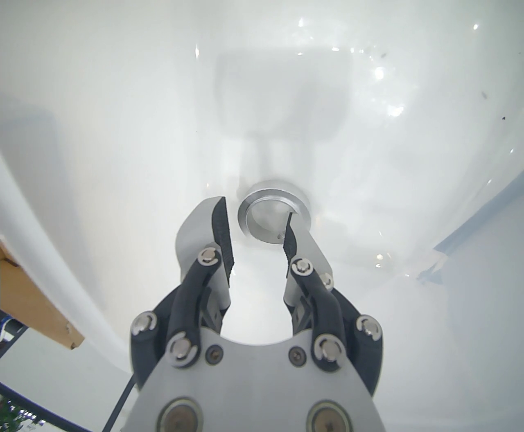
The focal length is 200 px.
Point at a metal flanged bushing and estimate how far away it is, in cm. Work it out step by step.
Location: (264, 210)
Edge pixels: (238, 211), (310, 211)
Span in the image = 310 - 238 = 72 px
Physical span: about 4.9 cm
Depth = focal length * physical span / span in the image = 200 * 4.9 / 72 = 13.6 cm
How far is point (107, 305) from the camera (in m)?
0.305
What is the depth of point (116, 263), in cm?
22.9
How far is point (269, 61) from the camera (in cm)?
9.6
